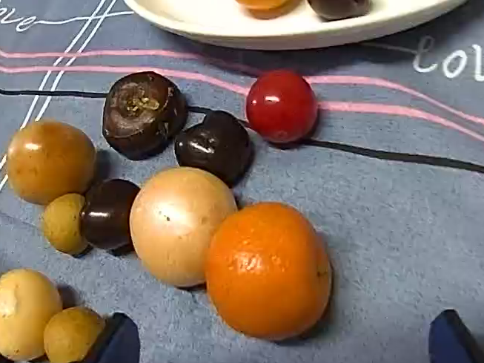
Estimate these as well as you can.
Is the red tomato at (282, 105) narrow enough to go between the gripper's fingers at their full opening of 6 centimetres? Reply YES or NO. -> YES.
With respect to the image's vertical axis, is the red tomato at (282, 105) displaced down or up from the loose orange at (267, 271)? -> up
